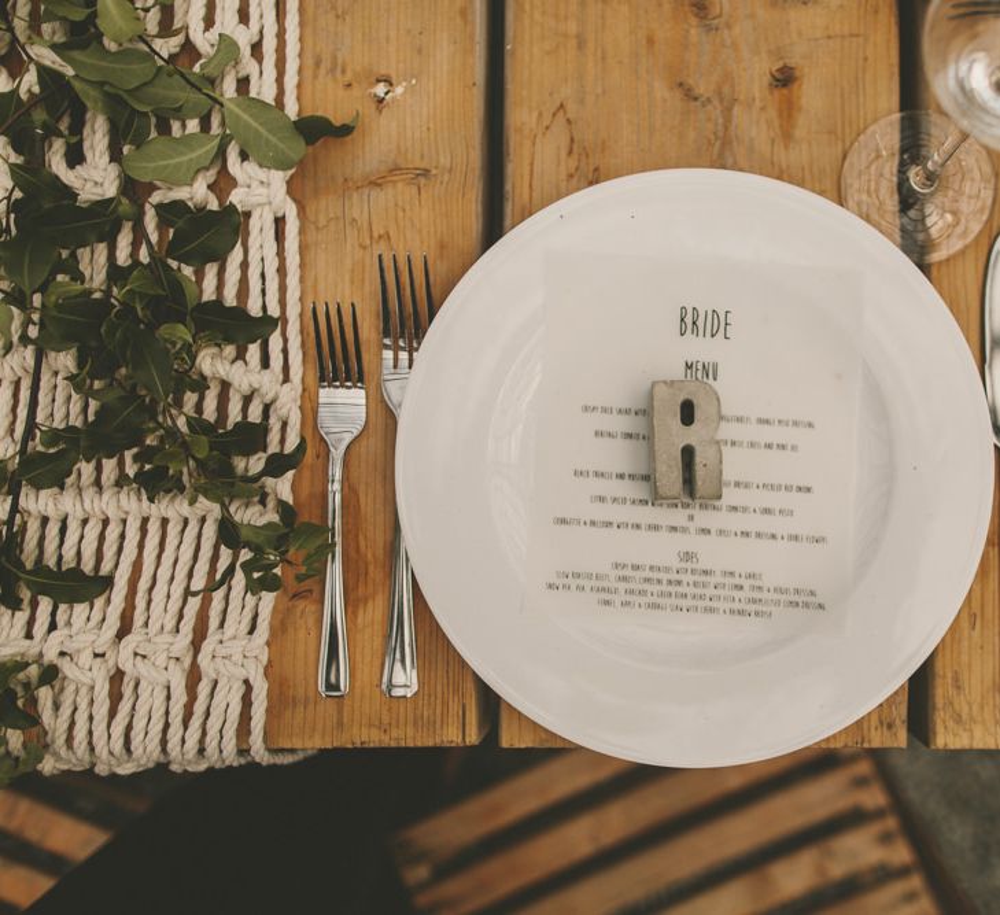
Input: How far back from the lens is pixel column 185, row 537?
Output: 45.9 cm.
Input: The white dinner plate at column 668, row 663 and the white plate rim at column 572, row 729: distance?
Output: 5.2 cm.
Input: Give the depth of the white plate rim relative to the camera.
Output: 42.4 cm.
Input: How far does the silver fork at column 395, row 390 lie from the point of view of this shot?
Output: 45.7 cm.
